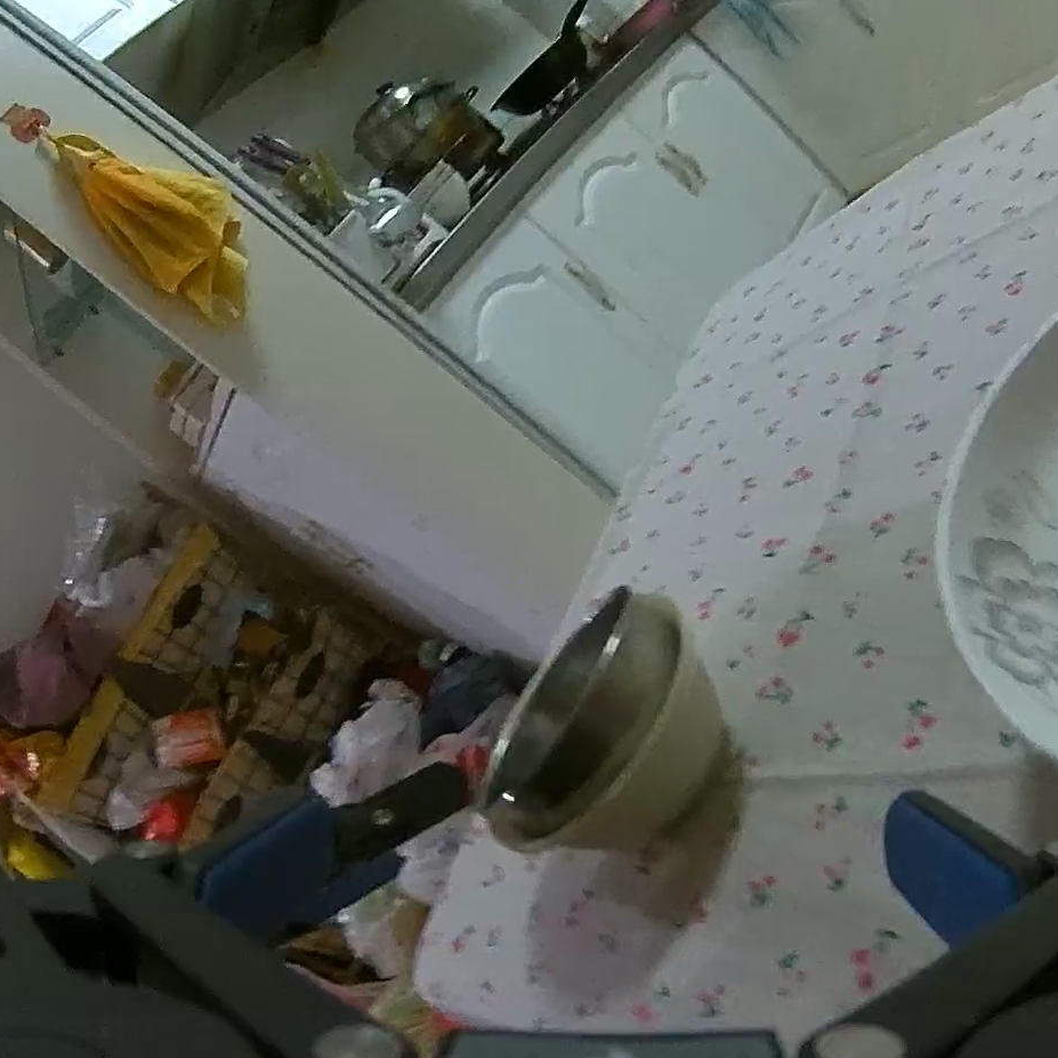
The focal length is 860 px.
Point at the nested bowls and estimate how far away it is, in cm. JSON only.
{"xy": [616, 724], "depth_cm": 25.4}
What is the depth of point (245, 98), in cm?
153.6
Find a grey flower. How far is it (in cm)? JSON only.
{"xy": [1038, 618], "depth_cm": 17.4}
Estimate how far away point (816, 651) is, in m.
0.289
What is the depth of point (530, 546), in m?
1.072
